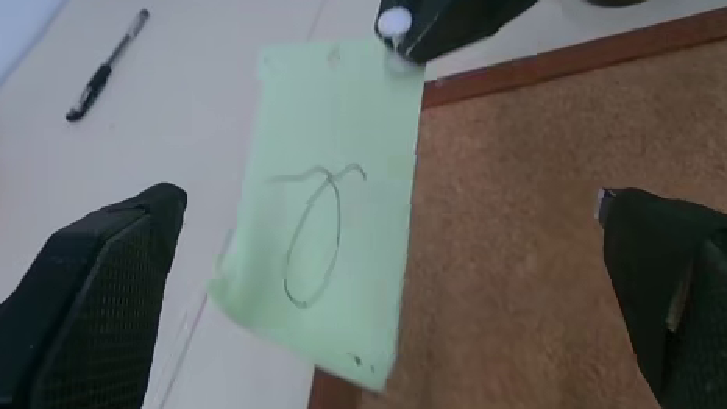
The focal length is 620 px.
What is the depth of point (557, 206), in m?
0.224
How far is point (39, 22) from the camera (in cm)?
70.8
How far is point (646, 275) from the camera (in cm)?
8.5
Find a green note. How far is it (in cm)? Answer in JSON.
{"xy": [325, 209], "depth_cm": 13.7}
